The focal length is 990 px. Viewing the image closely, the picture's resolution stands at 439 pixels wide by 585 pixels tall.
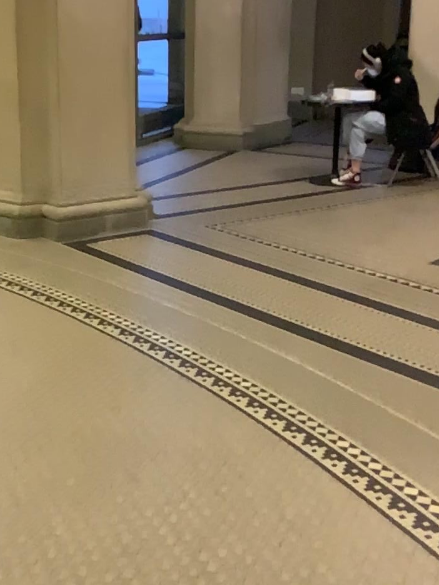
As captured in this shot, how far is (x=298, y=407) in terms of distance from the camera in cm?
385

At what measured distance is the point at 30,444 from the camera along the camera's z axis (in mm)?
3463

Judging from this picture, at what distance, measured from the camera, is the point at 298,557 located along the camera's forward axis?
283 centimetres

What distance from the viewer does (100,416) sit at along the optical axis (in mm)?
3722

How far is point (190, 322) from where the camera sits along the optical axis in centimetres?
476

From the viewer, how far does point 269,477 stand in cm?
329

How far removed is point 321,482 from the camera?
10.7ft
